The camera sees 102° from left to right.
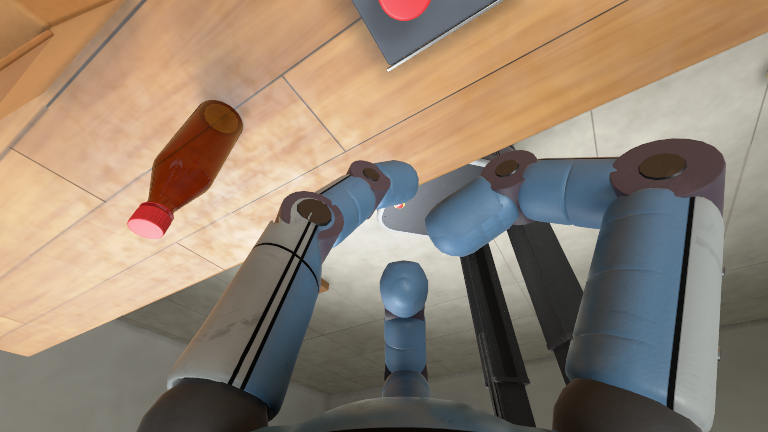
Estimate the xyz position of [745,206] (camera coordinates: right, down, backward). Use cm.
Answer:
(196.8, -5.2, -170.5)

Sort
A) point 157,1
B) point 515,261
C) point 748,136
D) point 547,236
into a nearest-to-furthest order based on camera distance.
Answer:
point 157,1 → point 547,236 → point 748,136 → point 515,261

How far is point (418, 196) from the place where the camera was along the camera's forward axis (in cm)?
130.5

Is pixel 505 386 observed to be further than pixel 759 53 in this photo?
No

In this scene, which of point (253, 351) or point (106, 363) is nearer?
point (253, 351)

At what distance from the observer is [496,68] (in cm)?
40.2

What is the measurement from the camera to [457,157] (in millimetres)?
504

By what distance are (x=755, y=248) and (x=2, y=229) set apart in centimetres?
340.1

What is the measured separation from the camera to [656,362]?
0.146ft

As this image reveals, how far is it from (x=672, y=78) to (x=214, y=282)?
2756mm

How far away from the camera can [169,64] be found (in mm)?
398

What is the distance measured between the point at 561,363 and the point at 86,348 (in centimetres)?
332.2

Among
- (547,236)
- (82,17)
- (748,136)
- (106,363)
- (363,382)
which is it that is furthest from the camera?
(363,382)

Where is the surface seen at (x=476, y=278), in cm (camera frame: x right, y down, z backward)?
(37.7, 25.5, -127.7)

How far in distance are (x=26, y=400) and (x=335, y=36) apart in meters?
3.269

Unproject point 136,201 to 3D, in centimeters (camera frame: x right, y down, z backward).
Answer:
(-45.4, -2.7, -57.5)

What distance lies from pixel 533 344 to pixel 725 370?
1.468 metres

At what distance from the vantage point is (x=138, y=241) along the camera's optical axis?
2.166 feet

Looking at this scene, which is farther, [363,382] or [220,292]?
[363,382]

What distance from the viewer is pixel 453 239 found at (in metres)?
0.090

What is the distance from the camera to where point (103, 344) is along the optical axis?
2560 mm

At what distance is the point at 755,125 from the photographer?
1.346m

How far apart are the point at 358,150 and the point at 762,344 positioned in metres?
4.015
